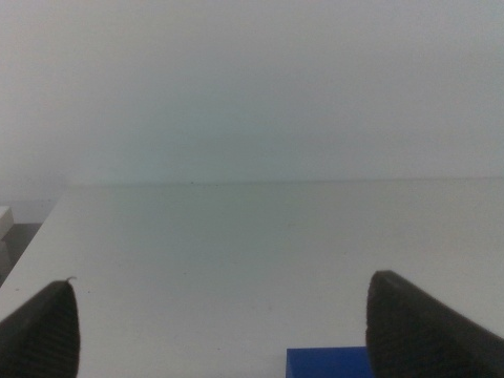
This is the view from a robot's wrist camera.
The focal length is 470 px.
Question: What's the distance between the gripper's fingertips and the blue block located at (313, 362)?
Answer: about 20.5 centimetres

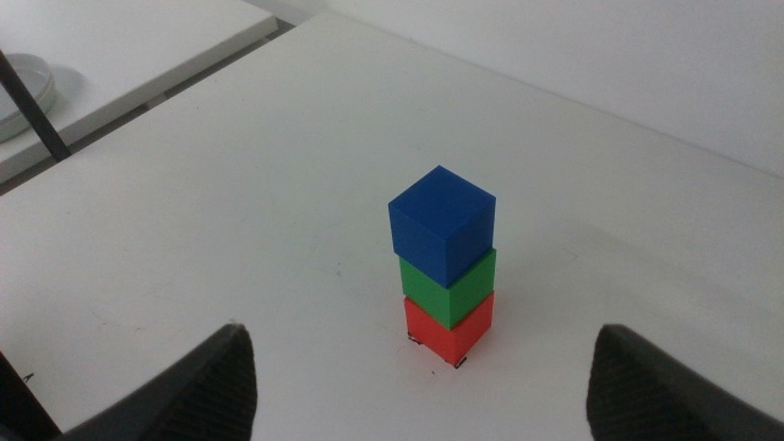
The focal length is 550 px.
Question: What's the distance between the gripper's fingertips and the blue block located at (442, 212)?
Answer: about 22.9 centimetres

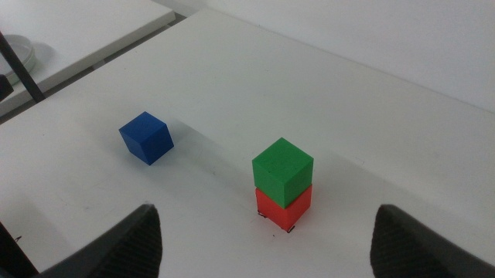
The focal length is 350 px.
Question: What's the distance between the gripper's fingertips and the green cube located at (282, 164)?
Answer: about 27.0 centimetres

